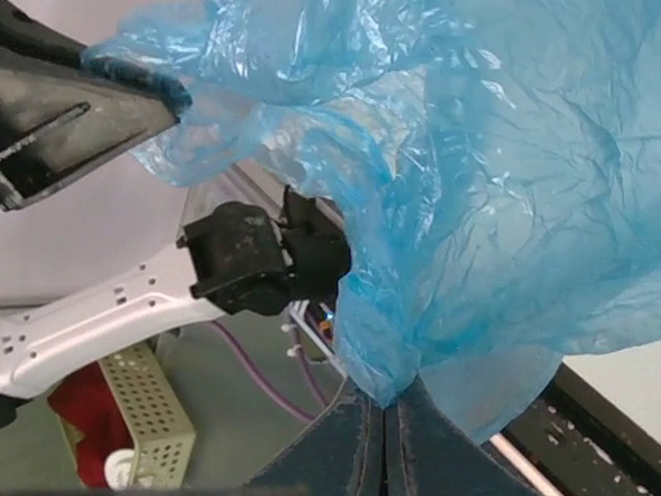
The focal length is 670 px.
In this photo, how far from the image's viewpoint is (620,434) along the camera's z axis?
0.424 metres

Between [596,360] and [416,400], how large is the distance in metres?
0.375

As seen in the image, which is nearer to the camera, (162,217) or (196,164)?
(196,164)

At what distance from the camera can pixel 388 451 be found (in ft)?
0.290

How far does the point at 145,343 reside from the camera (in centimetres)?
98.5

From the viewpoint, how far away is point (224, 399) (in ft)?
2.732

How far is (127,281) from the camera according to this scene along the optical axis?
22.12 inches

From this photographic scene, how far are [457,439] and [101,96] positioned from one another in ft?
0.817

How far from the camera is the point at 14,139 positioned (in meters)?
0.303

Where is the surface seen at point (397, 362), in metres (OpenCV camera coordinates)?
(0.012, 0.021, 0.120)

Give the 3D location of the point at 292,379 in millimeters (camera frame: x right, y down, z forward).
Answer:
(-39, 141, 713)

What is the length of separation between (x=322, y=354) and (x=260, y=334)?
11.3 cm

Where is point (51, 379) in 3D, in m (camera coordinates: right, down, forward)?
(-0.233, 0.111, 0.576)

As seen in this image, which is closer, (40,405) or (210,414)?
(210,414)

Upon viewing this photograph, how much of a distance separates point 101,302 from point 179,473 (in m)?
0.414

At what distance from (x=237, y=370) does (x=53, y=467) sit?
370 millimetres

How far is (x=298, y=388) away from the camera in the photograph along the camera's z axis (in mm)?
703

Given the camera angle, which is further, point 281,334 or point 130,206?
point 130,206

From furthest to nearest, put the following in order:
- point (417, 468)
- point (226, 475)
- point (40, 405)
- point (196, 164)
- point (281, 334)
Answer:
1. point (40, 405)
2. point (226, 475)
3. point (281, 334)
4. point (196, 164)
5. point (417, 468)

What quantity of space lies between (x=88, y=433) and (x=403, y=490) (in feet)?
3.171

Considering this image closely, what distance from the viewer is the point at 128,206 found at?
864mm

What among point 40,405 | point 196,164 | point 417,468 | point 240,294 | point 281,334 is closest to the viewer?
point 417,468

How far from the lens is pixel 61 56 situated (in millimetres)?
304
